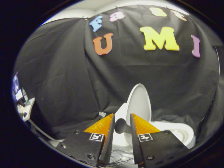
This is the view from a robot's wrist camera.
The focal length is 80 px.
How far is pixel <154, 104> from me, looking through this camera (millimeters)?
Depth: 936 millimeters.
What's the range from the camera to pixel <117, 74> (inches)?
Maybe 42.0 inches.
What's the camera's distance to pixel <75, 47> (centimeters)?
Roughly 90.2 centimeters.
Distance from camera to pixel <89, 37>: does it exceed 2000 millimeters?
No.
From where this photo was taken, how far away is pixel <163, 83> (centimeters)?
The camera is 75.2 centimeters from pixel <163, 83>.
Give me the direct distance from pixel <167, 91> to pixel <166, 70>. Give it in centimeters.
Looks like 31.4 centimeters.
